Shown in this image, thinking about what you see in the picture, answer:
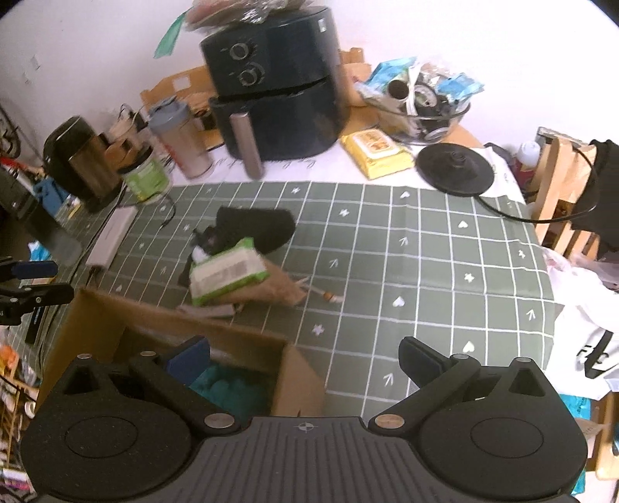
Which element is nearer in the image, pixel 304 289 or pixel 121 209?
pixel 304 289

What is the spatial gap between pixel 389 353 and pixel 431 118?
1.292 ft

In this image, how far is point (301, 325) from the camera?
1.208 ft

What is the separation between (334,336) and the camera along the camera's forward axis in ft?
1.154

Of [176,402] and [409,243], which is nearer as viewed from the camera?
[176,402]

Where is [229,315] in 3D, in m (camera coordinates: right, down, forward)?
(-0.106, 0.064, 0.392)

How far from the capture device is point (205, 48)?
0.402 m

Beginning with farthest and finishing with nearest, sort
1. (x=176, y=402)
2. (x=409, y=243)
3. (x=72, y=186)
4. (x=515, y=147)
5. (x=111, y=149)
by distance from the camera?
(x=515, y=147)
(x=72, y=186)
(x=111, y=149)
(x=409, y=243)
(x=176, y=402)

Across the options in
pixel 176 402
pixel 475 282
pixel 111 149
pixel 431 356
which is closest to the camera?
pixel 176 402

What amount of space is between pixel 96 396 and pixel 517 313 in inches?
16.64

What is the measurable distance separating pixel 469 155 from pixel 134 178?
26.95 inches

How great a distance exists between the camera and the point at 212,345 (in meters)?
0.240

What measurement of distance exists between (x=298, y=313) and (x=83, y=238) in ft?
2.092

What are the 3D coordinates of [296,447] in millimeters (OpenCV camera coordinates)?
(-2, 35, 49)

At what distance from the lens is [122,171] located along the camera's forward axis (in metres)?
0.508

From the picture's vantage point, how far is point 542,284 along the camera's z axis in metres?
0.318

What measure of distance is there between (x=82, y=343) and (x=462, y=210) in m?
0.568

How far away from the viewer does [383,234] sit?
1.380 ft

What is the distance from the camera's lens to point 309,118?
1.572 ft

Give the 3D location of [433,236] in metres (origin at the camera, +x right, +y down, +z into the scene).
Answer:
(0.191, -0.048, 0.402)

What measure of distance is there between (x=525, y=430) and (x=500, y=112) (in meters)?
0.899

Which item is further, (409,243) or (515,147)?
(515,147)

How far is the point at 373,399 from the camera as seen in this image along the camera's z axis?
30.0cm
